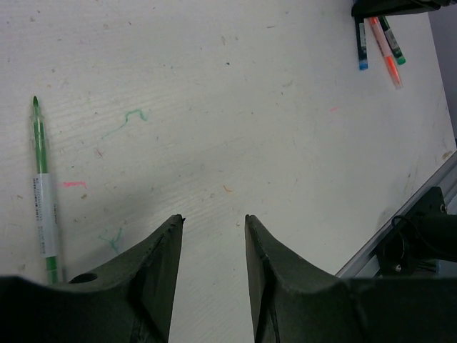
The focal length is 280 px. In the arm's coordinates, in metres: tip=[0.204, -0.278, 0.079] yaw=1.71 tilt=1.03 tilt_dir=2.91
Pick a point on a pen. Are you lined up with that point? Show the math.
Pen: pixel (45, 203)
Spot straight below the gripper: (170, 212)
Offset right in the image: about -0.079 m
Offset up in the image: about 0.007 m
Image right, in the arm's axes = (cos(yaw), sin(yaw)) = (cos(1.71), sin(1.71)) = (-0.139, 0.990)
Image up, in the arm's axes = (-sin(yaw), cos(yaw)) = (-0.990, -0.139)
Move = offset right * image right + offset up * image up = -0.079 * (-0.139, 0.990) + 0.007 * (-0.990, -0.139) = (0.004, -0.079) m
Target = tip + move = (0.204, -0.278) + (0.004, -0.079) = (0.208, -0.357) m
Distance to move = sqrt(0.004^2 + (-0.079)^2) = 0.079 m
Lined up (within 0.02 m)? 0.079 >= 0.02, so no
